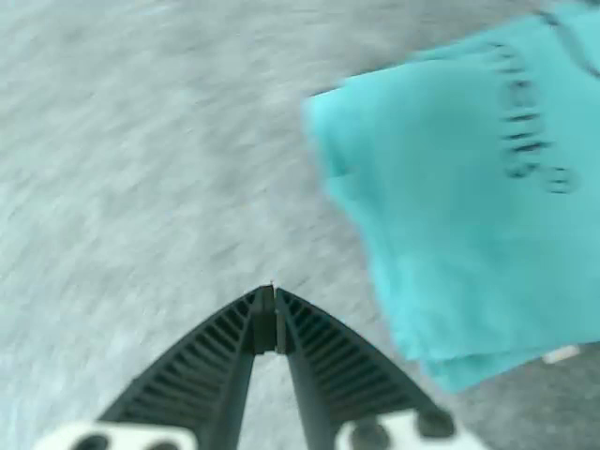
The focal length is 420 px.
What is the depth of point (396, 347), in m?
0.213
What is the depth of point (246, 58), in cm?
22.4
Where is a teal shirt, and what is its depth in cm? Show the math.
Position in the image: (468, 206)
Opposite edges: (445, 46), (551, 349)
Size in pixels = sqrt((551 - 445)^2 + (349 - 46)^2) = 321 px
Physical size ≈ 14.7 cm
Depth = focal length * physical size / size in pixels = 420 * 14.7 / 321 = 19.2 cm
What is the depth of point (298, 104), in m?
0.219
